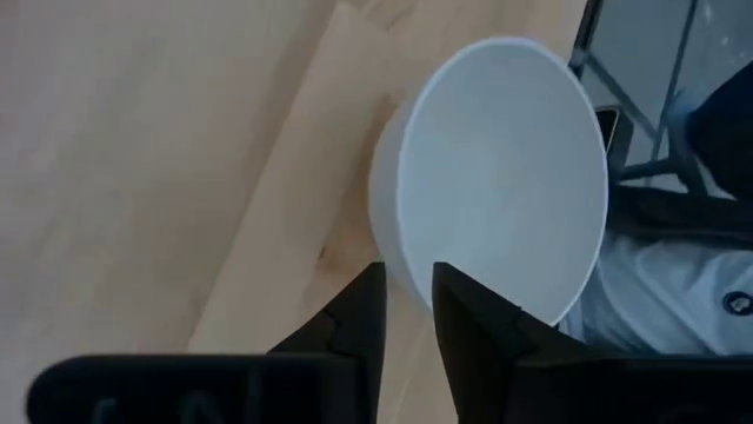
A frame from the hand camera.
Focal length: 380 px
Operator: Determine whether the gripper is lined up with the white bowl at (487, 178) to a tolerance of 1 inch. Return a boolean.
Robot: false
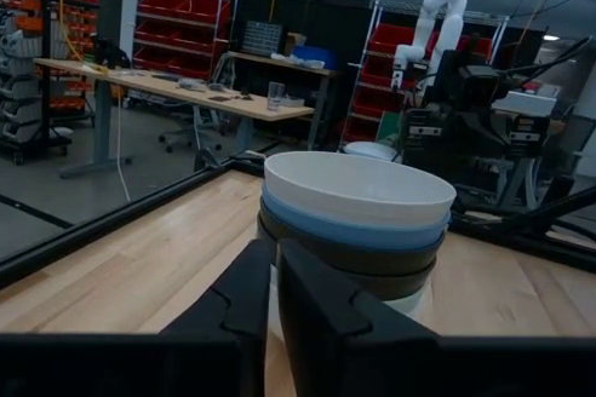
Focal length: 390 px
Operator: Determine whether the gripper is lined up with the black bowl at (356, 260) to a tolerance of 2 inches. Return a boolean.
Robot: false
